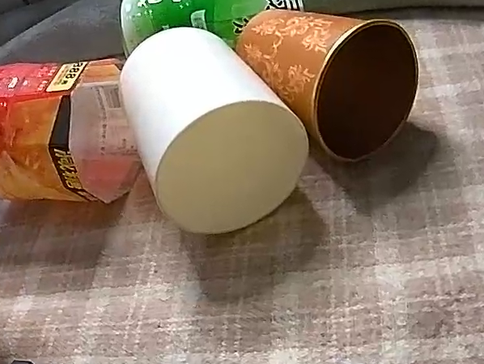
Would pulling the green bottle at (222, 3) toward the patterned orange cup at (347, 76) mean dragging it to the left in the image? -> No
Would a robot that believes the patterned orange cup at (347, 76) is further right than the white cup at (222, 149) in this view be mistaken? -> No
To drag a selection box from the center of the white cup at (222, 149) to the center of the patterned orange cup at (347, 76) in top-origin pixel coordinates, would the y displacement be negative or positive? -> Negative
